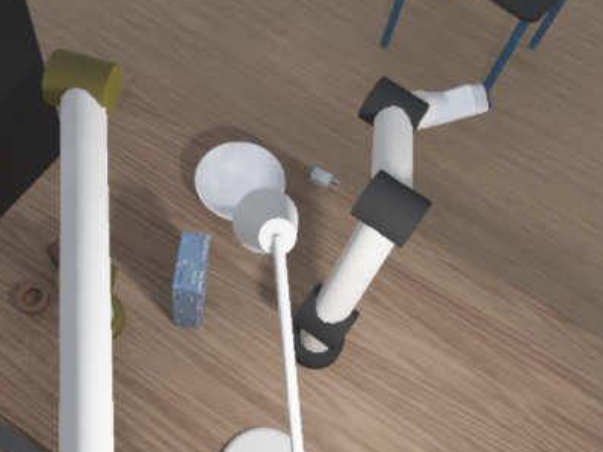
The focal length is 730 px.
**Which is the far one, the box at (191,278) or the bowl at (236,176)?**
bowl

**The spot at pixel (271,138) is further than the spot at pixel (120,304) by how much (feet)? Just the number.**
3.8

**Checking: how far is the spot at pixel (236,177) from my camera right now (feet)? Just the number.**
4.3

**Under 1.7 feet from the camera, the spot at pixel (114,325)?**
No

